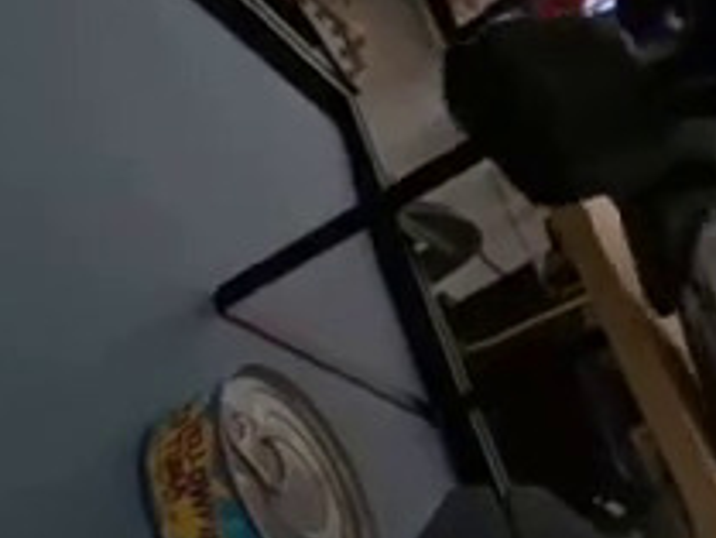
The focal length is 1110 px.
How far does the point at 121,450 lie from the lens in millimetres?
338

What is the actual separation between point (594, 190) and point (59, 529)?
0.541 feet

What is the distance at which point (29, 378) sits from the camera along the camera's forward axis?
31.7 cm

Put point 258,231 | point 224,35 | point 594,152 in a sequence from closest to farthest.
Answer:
point 594,152 < point 258,231 < point 224,35

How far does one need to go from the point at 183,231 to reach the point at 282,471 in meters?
0.14

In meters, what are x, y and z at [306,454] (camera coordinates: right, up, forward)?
(-0.017, -0.062, 0.372)

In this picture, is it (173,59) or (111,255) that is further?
(173,59)

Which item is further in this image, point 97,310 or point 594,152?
point 97,310

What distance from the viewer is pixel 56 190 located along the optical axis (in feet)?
1.26

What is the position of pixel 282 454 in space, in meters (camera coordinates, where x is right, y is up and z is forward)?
(-0.024, -0.060, 0.357)

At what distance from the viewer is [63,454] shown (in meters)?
0.31

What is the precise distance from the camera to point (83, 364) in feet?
1.13

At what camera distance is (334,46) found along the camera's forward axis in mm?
752

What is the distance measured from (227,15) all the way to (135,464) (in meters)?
0.35

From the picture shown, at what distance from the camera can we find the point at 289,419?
0.37 metres

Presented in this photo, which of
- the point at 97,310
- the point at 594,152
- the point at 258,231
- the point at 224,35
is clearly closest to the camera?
the point at 594,152

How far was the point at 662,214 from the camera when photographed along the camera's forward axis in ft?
1.04

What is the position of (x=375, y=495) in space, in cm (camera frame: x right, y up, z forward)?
(0.8, -9.8, 47.9)

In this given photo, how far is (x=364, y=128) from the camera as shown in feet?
2.37

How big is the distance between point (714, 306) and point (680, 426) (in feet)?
0.14

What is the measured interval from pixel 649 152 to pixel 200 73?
0.32m

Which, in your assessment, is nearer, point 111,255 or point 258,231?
point 111,255
